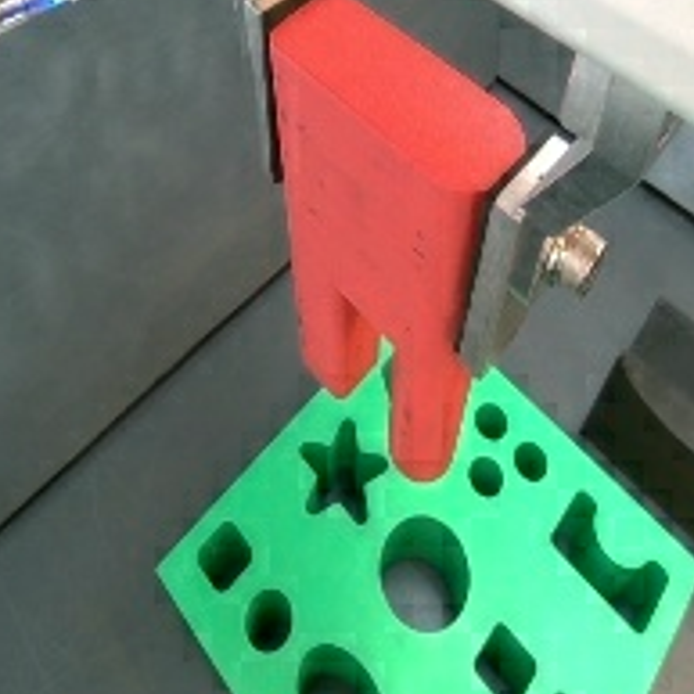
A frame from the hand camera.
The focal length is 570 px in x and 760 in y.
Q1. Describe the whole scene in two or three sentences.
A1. A red block with two rounded legs is clamped between metal gripper jaws, one of which has a shiny bolt on it. Below it is a green board with cutouts including a star, circles and rounded squares. The surroundings are dark grey, with a darker object at the right edge.

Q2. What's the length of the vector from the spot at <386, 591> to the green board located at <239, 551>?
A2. My estimate is 9.7 cm.

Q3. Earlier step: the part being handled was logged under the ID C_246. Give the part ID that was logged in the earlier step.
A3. The logged part ID was C_246.

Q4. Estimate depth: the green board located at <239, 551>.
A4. About 35.1 cm from the camera.

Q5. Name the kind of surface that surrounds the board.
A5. It is a plain dark grey surface.

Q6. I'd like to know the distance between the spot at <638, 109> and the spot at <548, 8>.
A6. 2.5 cm

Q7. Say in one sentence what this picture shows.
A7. A gripper's metal jaws hold a red two-legged block above a green board with holes of various shapes.

